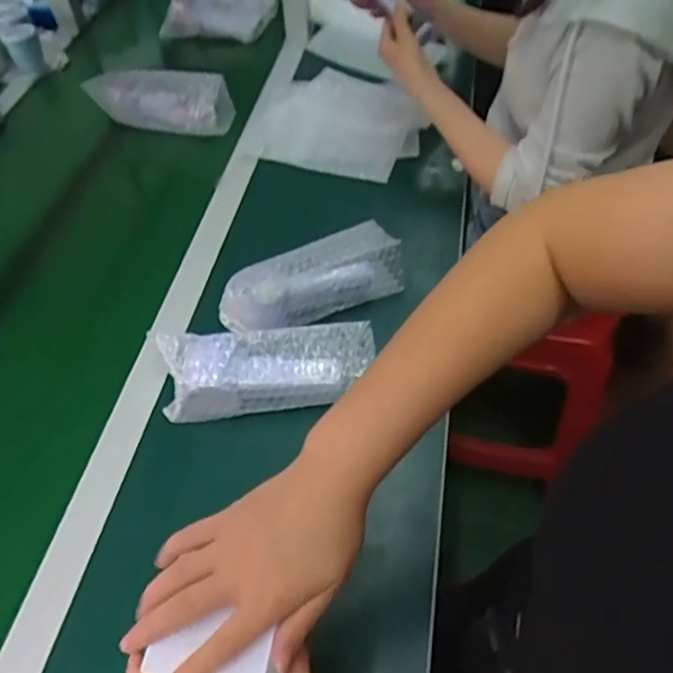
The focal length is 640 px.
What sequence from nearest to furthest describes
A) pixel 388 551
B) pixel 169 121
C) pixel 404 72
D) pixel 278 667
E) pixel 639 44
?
pixel 278 667 → pixel 388 551 → pixel 639 44 → pixel 404 72 → pixel 169 121

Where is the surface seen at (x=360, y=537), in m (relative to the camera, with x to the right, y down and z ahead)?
(0.014, 0.114, 0.360)

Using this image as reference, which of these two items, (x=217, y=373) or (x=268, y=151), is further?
(x=268, y=151)

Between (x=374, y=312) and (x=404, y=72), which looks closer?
(x=374, y=312)

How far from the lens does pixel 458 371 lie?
38.0cm

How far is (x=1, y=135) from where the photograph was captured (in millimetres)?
1092

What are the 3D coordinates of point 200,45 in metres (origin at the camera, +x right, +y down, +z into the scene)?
(-0.274, -0.587, 1.282)

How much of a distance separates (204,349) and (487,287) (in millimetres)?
327

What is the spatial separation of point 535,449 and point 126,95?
945 mm

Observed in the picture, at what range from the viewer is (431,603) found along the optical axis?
1.772 feet

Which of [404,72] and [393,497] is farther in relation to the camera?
[404,72]

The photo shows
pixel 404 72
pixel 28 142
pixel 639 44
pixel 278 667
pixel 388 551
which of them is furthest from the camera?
pixel 28 142

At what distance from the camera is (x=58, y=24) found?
4.090 ft

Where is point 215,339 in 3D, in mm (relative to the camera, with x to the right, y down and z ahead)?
(-117, 3, 615)

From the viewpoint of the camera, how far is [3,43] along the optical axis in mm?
1119

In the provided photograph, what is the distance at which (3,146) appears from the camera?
1.106 meters

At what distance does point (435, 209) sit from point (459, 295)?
0.573 m

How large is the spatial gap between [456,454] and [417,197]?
0.556 meters

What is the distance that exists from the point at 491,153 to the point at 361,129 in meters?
0.203

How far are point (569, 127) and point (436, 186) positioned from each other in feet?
0.677

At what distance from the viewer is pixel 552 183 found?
0.756 meters

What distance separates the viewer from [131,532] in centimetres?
56.4

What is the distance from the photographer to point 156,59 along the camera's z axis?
1.573m
